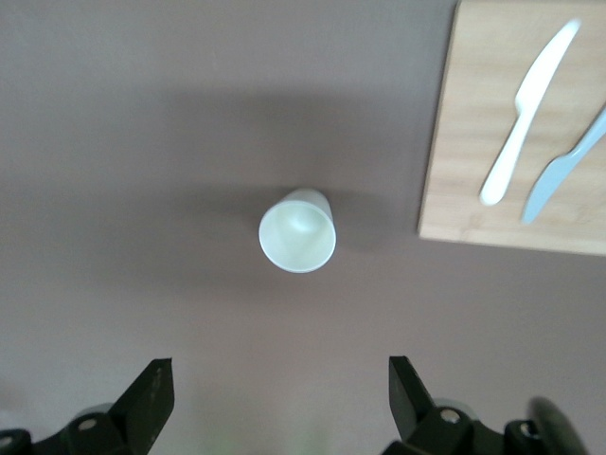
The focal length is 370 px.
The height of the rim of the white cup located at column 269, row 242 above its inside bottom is 6.8 cm.
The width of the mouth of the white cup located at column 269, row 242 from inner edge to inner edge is 7.0 cm.
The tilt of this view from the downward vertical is 23 deg.
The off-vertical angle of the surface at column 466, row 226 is 90 deg.
